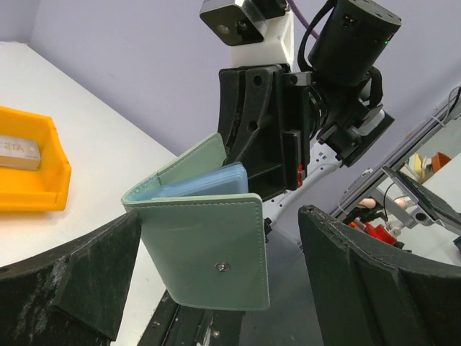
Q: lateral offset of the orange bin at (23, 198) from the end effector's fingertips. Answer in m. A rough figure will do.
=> left 0.29 m
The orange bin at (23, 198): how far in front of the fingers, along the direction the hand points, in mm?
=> 152 mm
